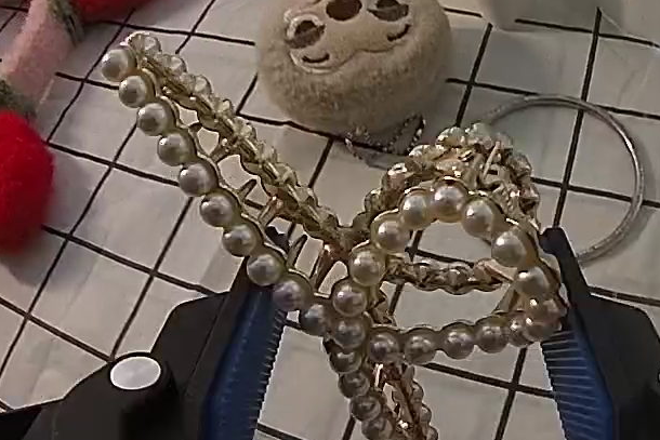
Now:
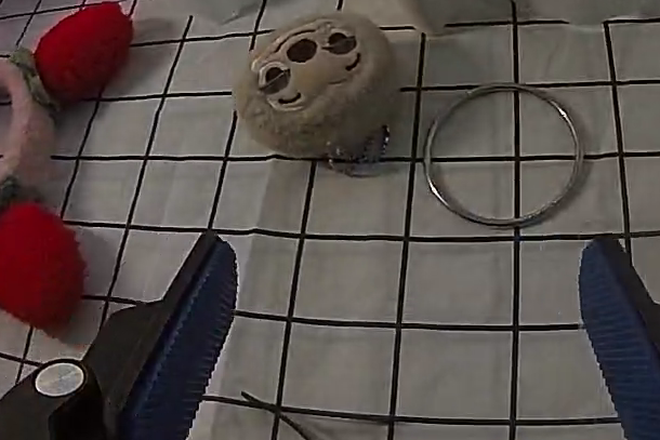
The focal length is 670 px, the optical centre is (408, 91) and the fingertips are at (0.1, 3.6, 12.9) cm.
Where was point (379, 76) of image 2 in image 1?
[424, 54]
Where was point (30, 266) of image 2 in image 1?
out of view
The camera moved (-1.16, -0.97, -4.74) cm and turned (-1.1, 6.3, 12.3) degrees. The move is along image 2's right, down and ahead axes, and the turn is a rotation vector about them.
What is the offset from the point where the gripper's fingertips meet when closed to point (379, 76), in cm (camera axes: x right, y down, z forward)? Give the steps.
In image 1: (424, 54)
Lens distortion: small
Without the rotation = (424, 54) rotated by (1.1, -6.3, -12.3) degrees = (341, 46)
Parallax in x = 341 - 379 = -38 px
Pixels from centre = 341 - 408 = -67 px
Depth = (focal length * move right - pixels from centre * move ahead) / parallax = (670 * (-1.16) - (-67) * (-4.74)) / (-38) = (-777.2 - 317.58) / (-38) = -1094.78 / (-38) = 28.8 cm
Right of the camera = (x - centre x) * depth / focal length = (379 - 408) * 28.8 / 670 = -1.2 cm
Down from the camera = (y - centre y) * depth / focal length = (76 - 91) * 28.8 / 670 = -0.6 cm
From the fingertips = (right, down, depth) - fingertips = (-1.2, -0.6, 28.8) - (0.1, 3.6, 12.9) = (-1.3, -4.2, 15.9) cm
Between the fingers? no
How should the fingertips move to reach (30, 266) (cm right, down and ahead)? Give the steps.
In image 1: out of view, so can't triangulate
Depth ~ 26.6 cm
Right of the camera ~ -17.4 cm
Down from the camera ~ 8.1 cm
From the fingertips = (right, down, depth) - fingertips = (-17.4, 8.1, 26.6) - (0.1, 3.6, 12.9) = (-17.5, 4.5, 13.7) cm
Between the fingers? no
